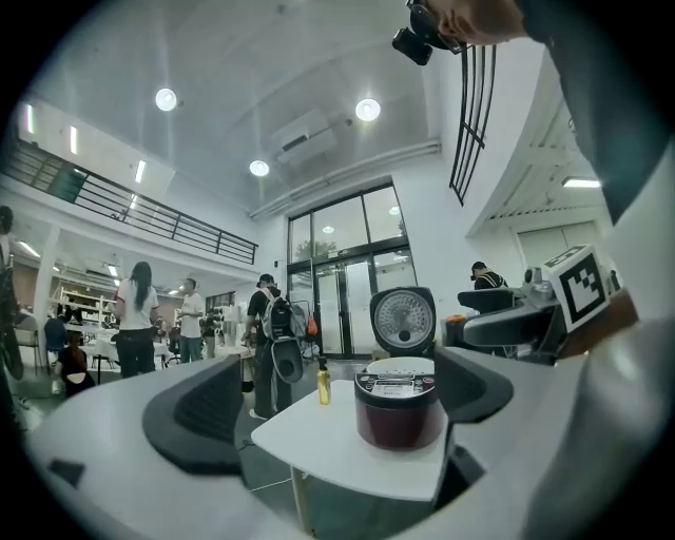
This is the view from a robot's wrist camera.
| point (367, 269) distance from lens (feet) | 12.5 |
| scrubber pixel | Not in this picture |
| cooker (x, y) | (398, 406) |
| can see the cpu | False |
